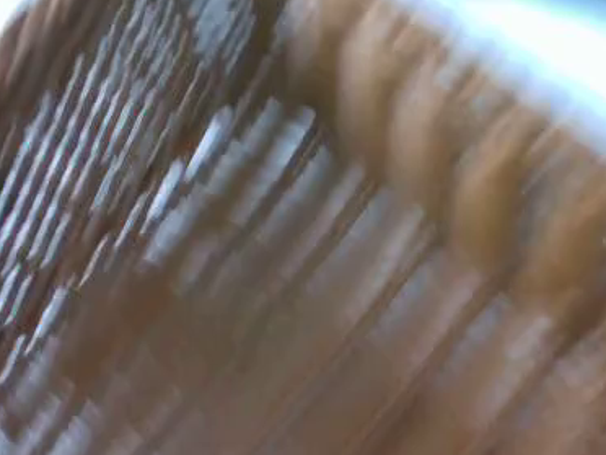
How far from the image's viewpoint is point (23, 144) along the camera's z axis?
293mm

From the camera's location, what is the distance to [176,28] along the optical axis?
0.309 meters

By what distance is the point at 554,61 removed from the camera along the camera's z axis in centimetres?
45.6

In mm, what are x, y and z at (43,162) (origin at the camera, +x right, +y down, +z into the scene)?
(-76, -19, 301)

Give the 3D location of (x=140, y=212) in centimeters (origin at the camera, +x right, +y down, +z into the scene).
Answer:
(-5.2, -0.5, 32.7)

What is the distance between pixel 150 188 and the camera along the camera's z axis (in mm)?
327

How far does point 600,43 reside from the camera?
0.453m

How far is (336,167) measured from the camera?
1.034ft

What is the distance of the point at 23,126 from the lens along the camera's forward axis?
0.952 ft

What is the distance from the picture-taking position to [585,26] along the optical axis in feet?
1.508

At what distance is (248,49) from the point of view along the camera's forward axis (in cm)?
31.3
